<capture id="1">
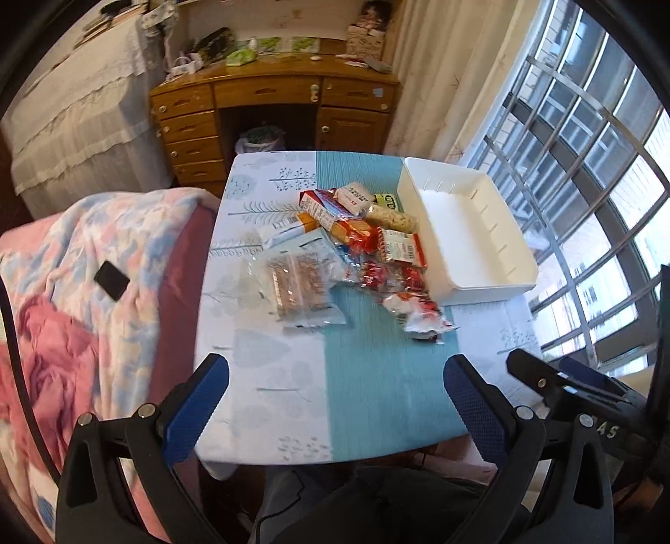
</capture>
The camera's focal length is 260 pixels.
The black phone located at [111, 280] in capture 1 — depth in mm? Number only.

512

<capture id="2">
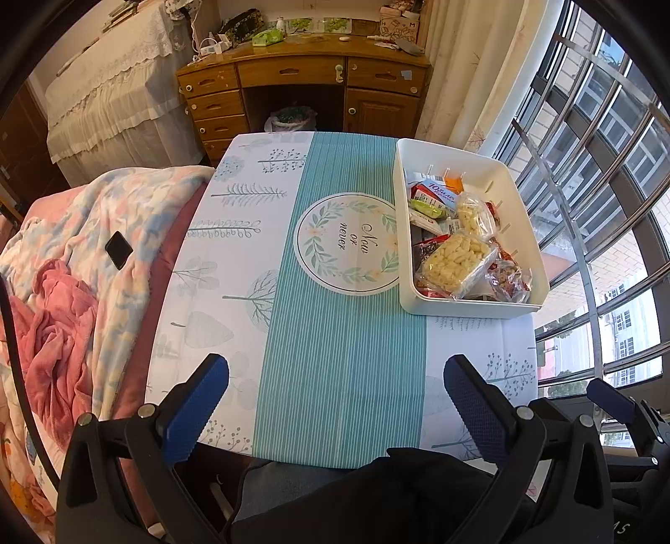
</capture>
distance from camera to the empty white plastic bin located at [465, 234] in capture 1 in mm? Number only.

526

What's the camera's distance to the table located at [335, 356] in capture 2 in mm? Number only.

349

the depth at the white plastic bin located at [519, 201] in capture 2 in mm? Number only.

369

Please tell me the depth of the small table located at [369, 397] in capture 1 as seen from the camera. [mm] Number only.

352

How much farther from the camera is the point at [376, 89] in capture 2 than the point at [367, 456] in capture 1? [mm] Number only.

567

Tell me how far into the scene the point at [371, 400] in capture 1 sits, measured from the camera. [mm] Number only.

350

